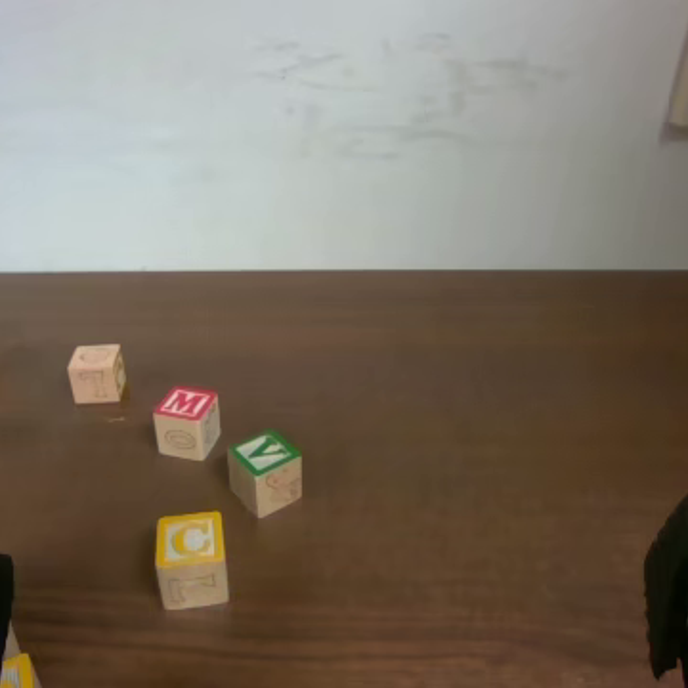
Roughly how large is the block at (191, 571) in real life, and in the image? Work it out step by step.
Real size: about 4.1 cm
Endpoints: (185, 514), (195, 605)
Size in pixels = sqrt((195 - 185)^2 + (605 - 514)^2) = 92 px
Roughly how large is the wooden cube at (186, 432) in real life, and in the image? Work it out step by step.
Real size: about 4.2 cm
Endpoints: (186, 388), (186, 457)
Size in pixels = 457 - 388 = 69 px
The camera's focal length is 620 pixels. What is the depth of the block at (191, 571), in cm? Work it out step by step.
Distance from the camera = focal length * real size / size in pixels = 620 * 4.1 / 92 = 27.6 cm
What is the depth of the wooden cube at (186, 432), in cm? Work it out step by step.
Distance from the camera = focal length * real size / size in pixels = 620 * 4.2 / 69 = 37.7 cm
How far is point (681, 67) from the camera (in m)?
0.530
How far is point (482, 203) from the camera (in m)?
0.592
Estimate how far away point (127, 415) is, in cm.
41.9
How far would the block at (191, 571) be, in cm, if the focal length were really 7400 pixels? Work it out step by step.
Distance from the camera = focal length * real size / size in pixels = 7400 * 4.1 / 92 = 329.8 cm
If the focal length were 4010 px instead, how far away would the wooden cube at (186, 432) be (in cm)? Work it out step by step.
Distance from the camera = focal length * real size / size in pixels = 4010 * 4.2 / 69 = 244.1 cm
